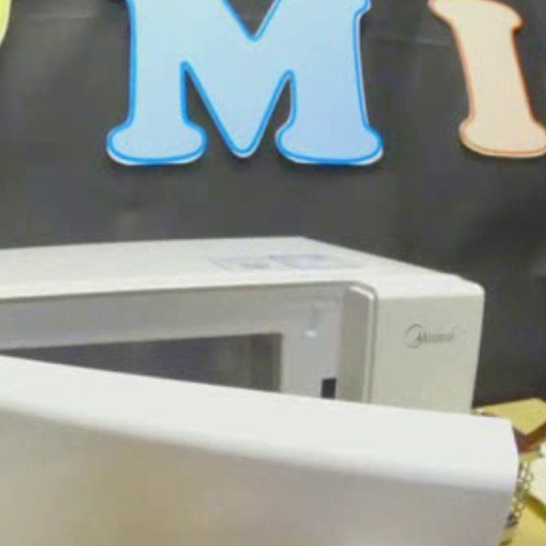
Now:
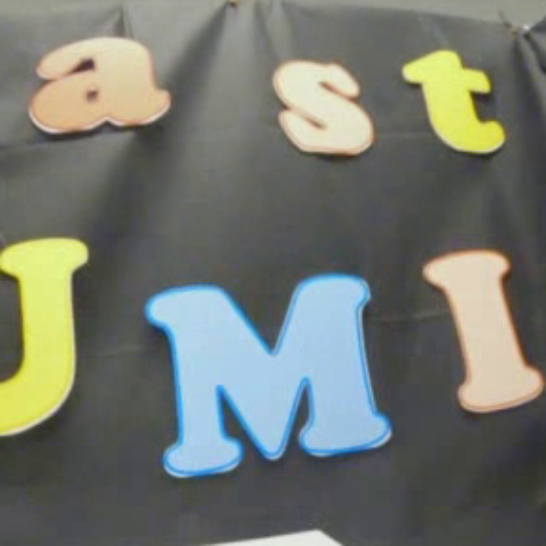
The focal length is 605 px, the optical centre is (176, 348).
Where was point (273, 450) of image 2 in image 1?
[244, 145]
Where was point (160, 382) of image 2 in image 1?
[111, 54]
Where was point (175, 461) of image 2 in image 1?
[121, 145]
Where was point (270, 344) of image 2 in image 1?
[250, 28]
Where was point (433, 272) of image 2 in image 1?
[440, 5]
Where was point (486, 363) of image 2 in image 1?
[491, 105]
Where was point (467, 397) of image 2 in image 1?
[469, 134]
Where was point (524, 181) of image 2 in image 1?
out of view
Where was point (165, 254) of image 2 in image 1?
out of view
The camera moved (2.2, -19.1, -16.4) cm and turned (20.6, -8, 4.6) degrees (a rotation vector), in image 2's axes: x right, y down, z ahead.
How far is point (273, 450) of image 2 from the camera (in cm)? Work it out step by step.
Match in image 1: (244, 145)
Lens distortion: too large to triangulate
Depth ≈ 88.4 cm
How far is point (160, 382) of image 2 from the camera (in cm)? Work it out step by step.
Match in image 1: (111, 54)
Lens distortion: too large to triangulate
Depth ≈ 90.0 cm
